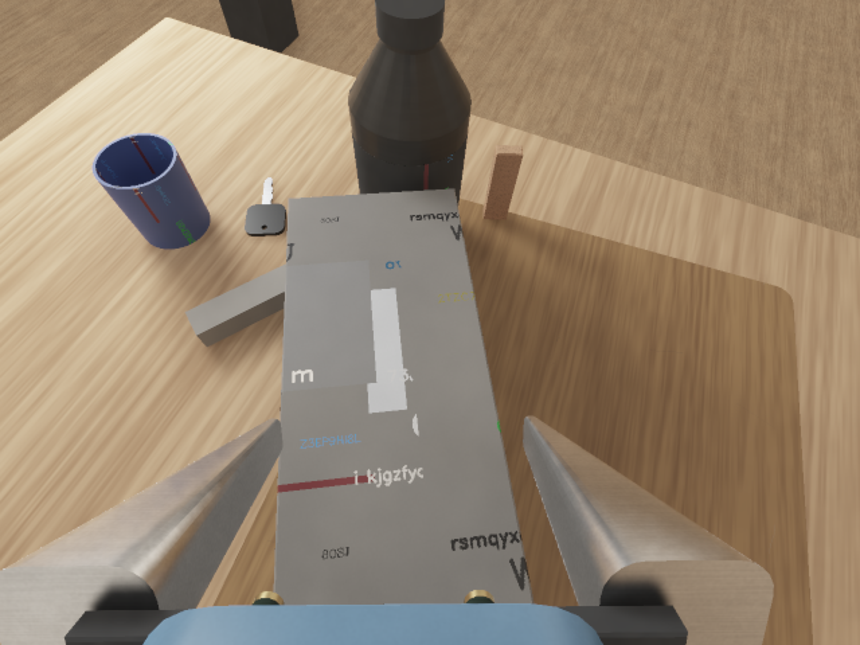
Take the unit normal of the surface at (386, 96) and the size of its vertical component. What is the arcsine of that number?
Around 32 deg.

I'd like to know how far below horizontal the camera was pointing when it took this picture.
Around 61 deg.

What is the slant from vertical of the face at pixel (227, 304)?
Around 90 deg.

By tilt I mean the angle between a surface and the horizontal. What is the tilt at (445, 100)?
Around 58 deg.

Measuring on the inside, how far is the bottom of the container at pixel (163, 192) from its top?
Around 2.2 in.

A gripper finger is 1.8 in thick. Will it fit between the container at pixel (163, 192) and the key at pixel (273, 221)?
No.

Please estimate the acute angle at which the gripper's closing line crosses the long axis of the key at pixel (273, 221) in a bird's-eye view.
Around 85 deg.

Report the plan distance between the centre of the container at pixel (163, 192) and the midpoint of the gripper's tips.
Around 9.7 in.

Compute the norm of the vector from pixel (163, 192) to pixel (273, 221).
Around 2.8 in.

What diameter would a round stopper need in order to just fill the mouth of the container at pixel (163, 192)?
Around 1.7 in.

